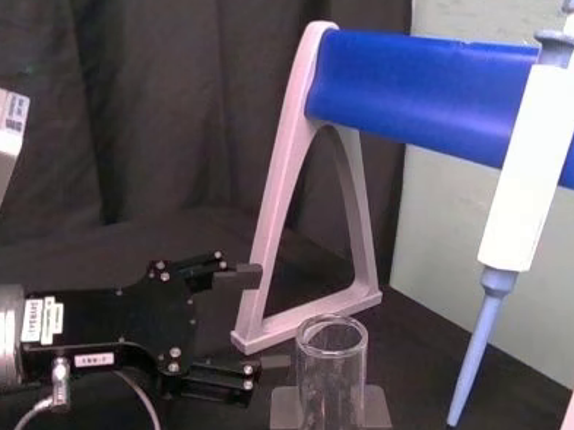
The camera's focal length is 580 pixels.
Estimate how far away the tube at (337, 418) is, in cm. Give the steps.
True size ~ 1.5 cm
Opposite edges: (301, 418), (362, 418)
Apparent size = 362 - 301 = 61 px
Distance from the camera = focal length * true size / apparent size = 580 * 1.5 / 61 = 14.3 cm
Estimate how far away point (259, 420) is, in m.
0.431
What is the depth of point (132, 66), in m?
0.724
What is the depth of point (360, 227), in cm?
55.2
